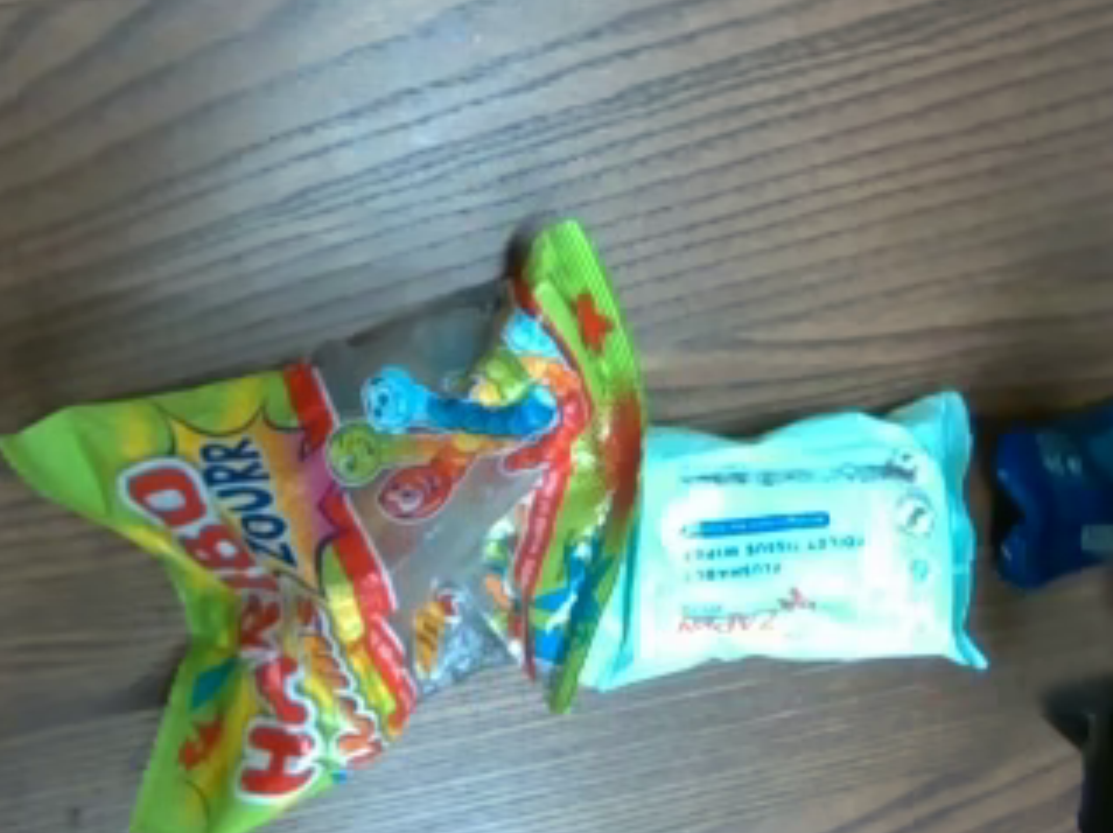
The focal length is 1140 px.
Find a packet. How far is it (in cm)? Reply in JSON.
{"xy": [803, 530], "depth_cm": 33.4}
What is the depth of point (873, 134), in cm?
35.4
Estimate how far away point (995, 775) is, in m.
0.39
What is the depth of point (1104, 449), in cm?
34.7
